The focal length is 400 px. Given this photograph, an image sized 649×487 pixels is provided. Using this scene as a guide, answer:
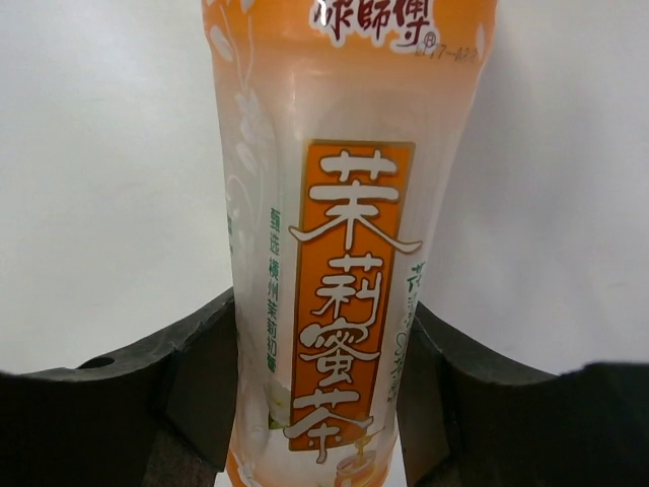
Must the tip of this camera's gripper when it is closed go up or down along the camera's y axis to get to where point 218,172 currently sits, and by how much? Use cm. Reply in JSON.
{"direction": "up", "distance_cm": 5.0}

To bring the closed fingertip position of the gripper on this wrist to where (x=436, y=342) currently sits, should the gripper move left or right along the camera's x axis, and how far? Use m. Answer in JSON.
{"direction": "right", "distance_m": 0.029}

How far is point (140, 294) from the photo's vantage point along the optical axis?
22.2cm

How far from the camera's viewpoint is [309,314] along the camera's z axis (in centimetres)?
8.6

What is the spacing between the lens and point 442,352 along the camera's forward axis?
0.270ft

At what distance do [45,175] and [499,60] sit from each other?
0.711 feet

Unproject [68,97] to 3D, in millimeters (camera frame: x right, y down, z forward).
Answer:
(-121, -65, 180)

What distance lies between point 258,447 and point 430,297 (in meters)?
0.113

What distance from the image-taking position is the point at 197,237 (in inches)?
7.88

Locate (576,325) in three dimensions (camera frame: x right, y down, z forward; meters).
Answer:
(0.116, 0.040, 0.188)

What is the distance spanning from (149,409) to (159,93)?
0.147m

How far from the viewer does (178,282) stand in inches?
8.41

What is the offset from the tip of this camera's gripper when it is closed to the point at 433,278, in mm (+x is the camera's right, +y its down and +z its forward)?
(53, -1, 40)

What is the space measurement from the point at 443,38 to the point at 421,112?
0.013m

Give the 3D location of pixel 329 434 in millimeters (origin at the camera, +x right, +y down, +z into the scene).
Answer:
(-1, 49, 99)

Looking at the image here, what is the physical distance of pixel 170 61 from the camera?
0.545 feet

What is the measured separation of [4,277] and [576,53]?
310 mm

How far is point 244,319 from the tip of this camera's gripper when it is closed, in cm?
4.7

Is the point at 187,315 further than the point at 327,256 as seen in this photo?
Yes

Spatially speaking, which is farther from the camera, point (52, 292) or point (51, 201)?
point (52, 292)

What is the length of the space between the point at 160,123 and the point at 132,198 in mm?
43

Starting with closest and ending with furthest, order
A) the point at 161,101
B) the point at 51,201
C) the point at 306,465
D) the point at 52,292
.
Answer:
1. the point at 306,465
2. the point at 161,101
3. the point at 51,201
4. the point at 52,292

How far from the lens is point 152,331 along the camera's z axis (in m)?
0.232

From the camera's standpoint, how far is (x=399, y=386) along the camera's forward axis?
4.34 inches

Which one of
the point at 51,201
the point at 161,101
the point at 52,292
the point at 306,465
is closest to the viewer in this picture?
the point at 306,465

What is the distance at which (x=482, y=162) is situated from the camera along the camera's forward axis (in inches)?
6.45

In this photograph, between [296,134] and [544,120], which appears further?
[544,120]
